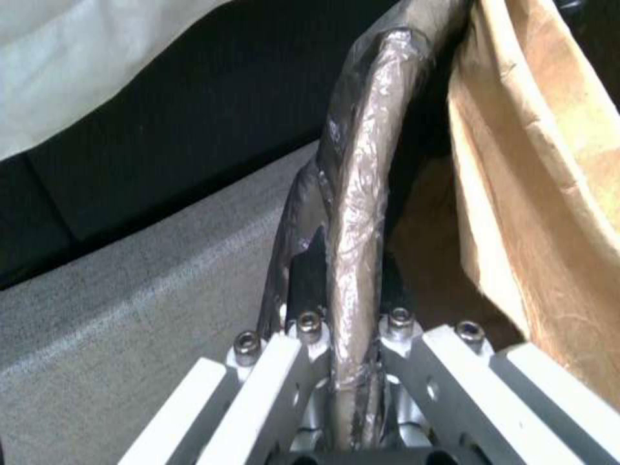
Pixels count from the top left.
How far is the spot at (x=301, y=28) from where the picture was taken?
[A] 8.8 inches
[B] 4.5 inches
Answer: [A]
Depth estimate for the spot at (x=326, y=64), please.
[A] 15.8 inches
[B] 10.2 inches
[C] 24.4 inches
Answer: [B]
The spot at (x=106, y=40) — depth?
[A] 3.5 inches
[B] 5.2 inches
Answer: [B]
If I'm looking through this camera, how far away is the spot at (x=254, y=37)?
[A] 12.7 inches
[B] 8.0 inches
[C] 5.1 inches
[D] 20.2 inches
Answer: [B]
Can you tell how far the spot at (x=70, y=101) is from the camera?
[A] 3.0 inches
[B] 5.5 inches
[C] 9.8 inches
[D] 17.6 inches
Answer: [B]
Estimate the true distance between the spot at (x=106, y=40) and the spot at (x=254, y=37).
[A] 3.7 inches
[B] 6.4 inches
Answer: [A]
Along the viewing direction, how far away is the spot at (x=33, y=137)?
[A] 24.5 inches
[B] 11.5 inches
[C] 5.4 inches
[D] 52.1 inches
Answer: [C]
